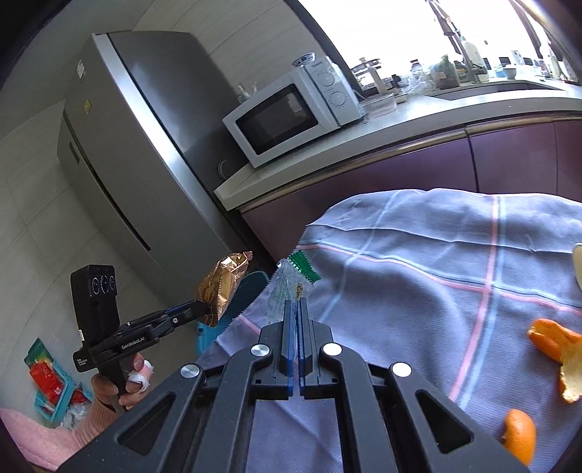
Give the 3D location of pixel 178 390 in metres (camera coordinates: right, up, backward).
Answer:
(-0.037, -0.045, -0.056)

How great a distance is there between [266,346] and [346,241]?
245 mm

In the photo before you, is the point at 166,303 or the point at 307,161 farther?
the point at 166,303

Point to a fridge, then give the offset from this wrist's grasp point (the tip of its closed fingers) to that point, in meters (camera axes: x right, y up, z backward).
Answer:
(138, 146), offset (-0.504, 0.380, -0.410)

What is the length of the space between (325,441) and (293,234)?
0.623 m

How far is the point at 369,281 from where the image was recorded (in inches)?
9.05

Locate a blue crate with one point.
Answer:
[61, 409]

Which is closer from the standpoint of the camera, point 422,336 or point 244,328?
point 422,336

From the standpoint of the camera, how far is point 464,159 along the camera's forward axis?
38.7 cm

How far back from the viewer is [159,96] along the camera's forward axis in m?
0.543

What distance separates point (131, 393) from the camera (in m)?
0.171

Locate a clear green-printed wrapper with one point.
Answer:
(287,283)

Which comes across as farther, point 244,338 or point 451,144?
point 451,144

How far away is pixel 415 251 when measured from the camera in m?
0.228

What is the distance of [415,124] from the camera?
0.390m

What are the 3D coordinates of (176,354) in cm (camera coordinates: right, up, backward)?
(-80.7, -71.9, -129.3)

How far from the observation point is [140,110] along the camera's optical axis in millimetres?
482

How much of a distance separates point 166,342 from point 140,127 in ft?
4.293

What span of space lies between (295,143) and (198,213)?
0.398 metres

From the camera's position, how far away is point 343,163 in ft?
1.705
